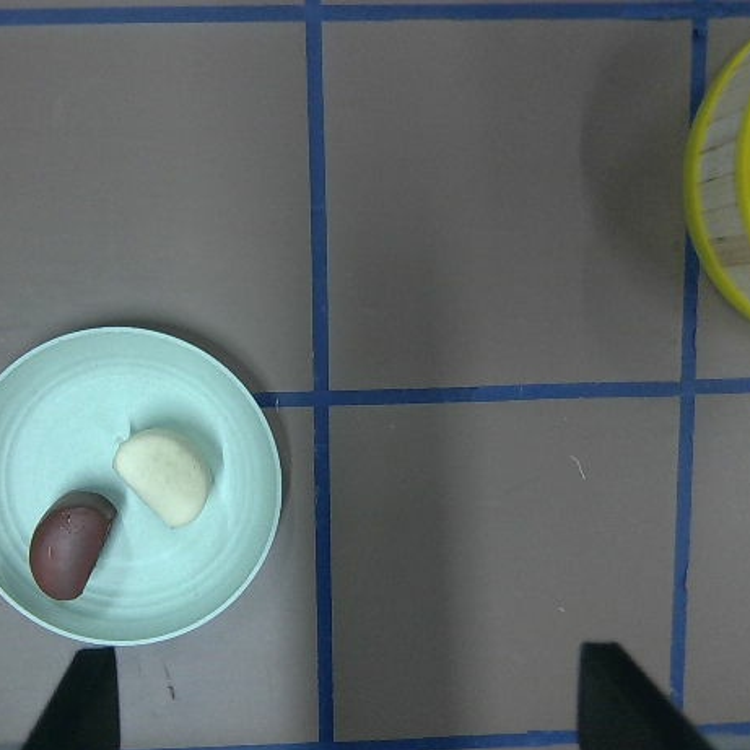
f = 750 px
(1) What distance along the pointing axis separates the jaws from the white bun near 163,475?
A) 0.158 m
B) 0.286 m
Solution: B)
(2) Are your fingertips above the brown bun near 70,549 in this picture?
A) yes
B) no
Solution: B)
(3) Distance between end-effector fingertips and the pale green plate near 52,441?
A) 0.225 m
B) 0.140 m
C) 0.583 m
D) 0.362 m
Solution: D)
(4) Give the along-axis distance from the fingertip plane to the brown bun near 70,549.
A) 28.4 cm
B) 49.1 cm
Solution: A)
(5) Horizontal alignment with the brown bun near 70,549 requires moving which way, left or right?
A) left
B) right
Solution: A)
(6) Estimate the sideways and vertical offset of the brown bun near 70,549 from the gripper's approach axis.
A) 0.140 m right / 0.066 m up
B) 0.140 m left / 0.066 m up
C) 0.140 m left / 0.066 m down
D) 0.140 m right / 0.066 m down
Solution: C)
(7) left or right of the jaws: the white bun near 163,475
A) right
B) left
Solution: B)
